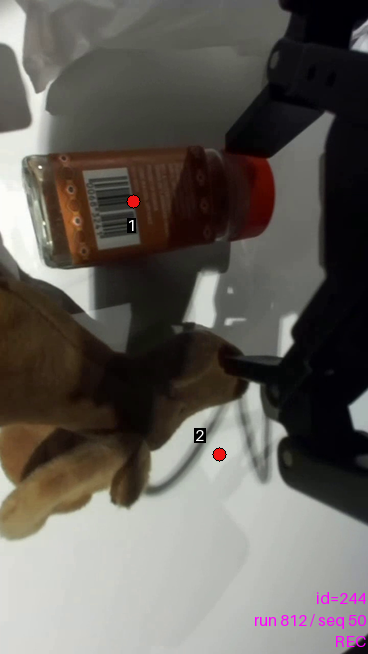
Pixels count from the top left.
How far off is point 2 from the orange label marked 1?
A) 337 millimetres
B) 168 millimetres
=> B
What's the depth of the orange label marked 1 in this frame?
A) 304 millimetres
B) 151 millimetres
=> B
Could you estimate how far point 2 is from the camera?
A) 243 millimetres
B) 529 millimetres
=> A
